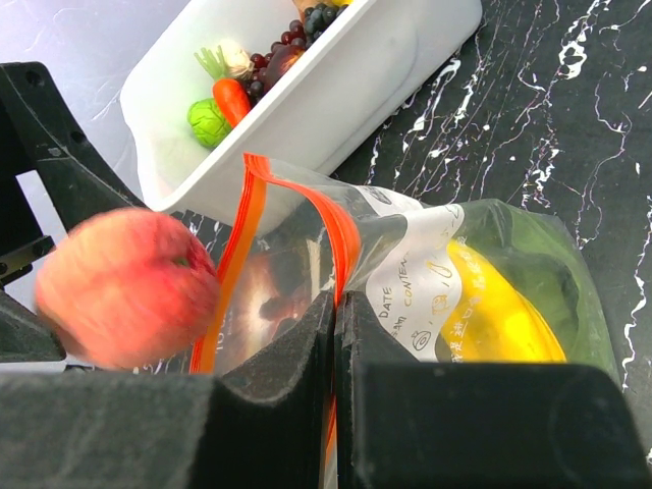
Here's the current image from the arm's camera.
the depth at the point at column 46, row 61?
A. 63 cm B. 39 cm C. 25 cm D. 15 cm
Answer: A. 63 cm
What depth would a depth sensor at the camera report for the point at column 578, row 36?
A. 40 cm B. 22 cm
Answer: A. 40 cm
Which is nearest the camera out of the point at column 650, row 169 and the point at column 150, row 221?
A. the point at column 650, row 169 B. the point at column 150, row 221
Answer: B. the point at column 150, row 221
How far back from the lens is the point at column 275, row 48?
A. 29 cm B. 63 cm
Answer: B. 63 cm
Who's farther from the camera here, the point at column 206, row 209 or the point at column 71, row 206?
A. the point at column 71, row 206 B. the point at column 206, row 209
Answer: B. the point at column 206, row 209
